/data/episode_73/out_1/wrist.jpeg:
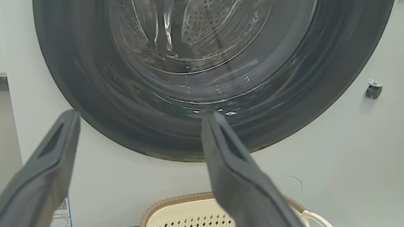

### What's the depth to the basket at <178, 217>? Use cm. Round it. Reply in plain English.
The camera sees the basket at <178, 217> at a depth of 58 cm.

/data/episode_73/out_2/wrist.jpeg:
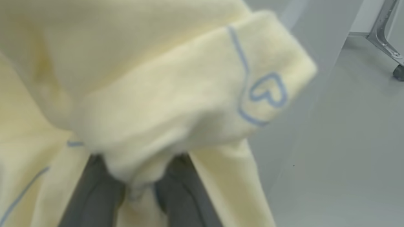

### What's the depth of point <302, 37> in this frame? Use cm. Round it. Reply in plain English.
Point <302, 37> appears at a camera distance of 38 cm.

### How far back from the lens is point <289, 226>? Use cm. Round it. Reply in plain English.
Point <289, 226> appears at a camera distance of 64 cm.

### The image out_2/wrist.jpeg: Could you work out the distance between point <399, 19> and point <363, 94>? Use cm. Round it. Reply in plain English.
The segment joining point <399, 19> and point <363, 94> has a length of 74 cm.

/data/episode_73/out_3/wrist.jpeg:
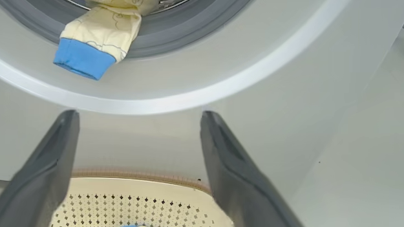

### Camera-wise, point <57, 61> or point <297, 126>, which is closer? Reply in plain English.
Of point <57, 61> and point <297, 126>, the camera is closer to point <57, 61>.

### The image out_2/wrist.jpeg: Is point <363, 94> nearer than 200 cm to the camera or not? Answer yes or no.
yes

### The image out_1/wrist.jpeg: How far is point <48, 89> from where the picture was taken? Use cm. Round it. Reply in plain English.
Judging by eye, point <48, 89> is 42 cm from the camera.

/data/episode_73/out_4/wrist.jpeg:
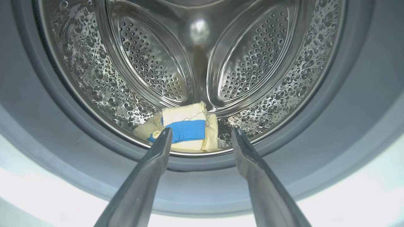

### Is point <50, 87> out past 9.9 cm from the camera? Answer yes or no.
yes

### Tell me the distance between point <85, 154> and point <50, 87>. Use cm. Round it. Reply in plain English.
The 3D distance between point <85, 154> and point <50, 87> comes to 8 cm.

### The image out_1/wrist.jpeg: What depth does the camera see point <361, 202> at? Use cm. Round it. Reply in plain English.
The distance between the camera and point <361, 202> comes out to 84 cm.

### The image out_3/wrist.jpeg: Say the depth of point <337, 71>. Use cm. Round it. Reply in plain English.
Along the camera's viewing axis, point <337, 71> is 37 cm out.

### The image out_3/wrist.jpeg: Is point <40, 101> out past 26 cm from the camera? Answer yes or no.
yes

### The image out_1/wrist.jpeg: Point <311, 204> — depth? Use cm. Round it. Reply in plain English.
From where the picture was taken, point <311, 204> is about 75 cm away.

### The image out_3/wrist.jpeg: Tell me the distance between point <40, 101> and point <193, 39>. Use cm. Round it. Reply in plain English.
The actual distance between point <40, 101> and point <193, 39> is close to 21 cm.

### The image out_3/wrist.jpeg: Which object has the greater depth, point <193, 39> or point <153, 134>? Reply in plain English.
Measured from the camera, the farther of point <193, 39> and point <153, 134> is point <153, 134>.

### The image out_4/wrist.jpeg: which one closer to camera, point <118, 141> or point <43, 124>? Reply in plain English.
In the depth comparison of point <118, 141> and point <43, 124>, the closer one is point <43, 124>.

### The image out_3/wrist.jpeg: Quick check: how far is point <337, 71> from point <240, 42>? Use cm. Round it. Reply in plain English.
From point <337, 71> to point <240, 42> it is 11 cm.

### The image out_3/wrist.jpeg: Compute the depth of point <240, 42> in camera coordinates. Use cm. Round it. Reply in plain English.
The distance between the camera and point <240, 42> comes out to 36 cm.

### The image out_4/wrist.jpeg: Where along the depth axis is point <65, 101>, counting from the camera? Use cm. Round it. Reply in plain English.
Point <65, 101> has a depth from the camera of 17 cm.

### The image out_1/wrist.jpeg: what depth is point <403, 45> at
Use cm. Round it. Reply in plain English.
The z-distance from the camera to point <403, 45> is 191 cm.

